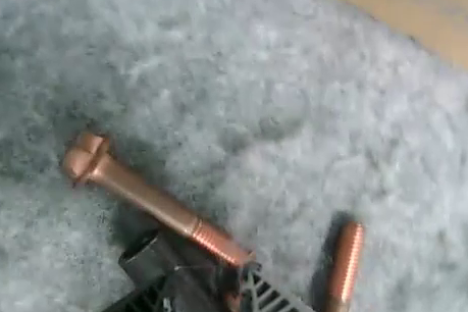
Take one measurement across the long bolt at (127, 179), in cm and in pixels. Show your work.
Physical span ≈ 5.8 cm
Endpoints: (70, 148), (228, 233)
Apparent span = √((228 − 70)² + (233 − 148)²) = 179 px
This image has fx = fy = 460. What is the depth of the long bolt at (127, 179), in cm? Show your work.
Depth = focal length × physical span ÷ apparent span = 460 × 5.8 ÷ 179 = 14.9 cm
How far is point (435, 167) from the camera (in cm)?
17.5
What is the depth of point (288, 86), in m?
0.159
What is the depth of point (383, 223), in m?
0.172
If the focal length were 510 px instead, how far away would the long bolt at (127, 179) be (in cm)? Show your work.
Depth = focal length × physical span ÷ apparent span = 510 × 5.8 ÷ 179 = 16.5 cm
